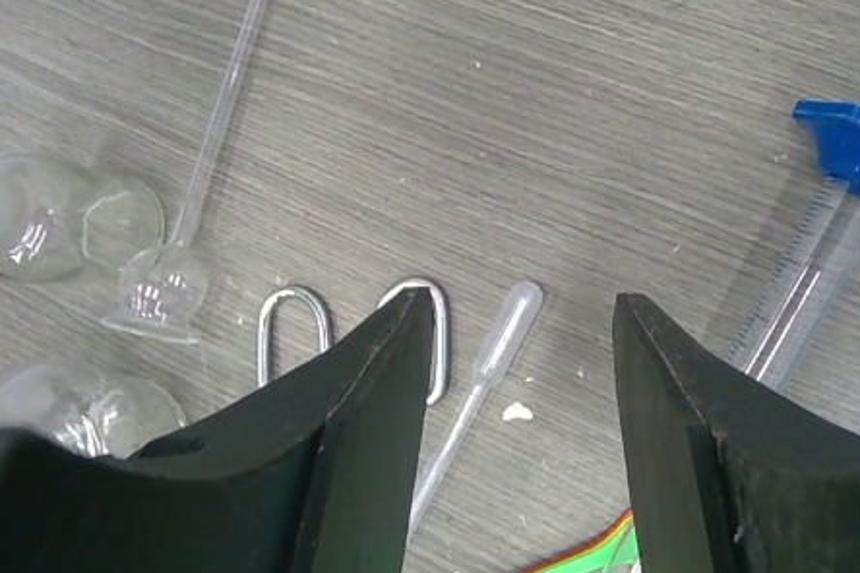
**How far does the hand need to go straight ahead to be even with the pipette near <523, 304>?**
6.9 centimetres

